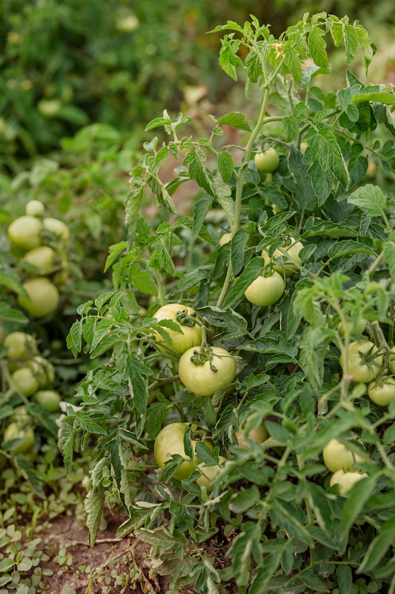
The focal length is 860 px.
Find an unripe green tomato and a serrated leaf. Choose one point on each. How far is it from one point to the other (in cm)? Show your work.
Unripe green tomato: pixel (206, 373), depth: about 90.6 cm
Serrated leaf: pixel (328, 154), depth: about 90.7 cm
Offset across the image: about 26.5 cm
Depth offset = 90.7 - 90.6 = 0.1 cm
Distance = sqrt(offset across the image^2 + depth offset^2) = sqrt(26.5^2 + 0.1^2) = 26.5 cm
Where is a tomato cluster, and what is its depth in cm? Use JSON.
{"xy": [40, 258], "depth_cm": 129.4}
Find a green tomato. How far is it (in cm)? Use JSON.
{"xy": [175, 446], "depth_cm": 94.2}
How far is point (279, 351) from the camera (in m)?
0.907
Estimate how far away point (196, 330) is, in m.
0.958
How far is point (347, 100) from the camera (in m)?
0.931
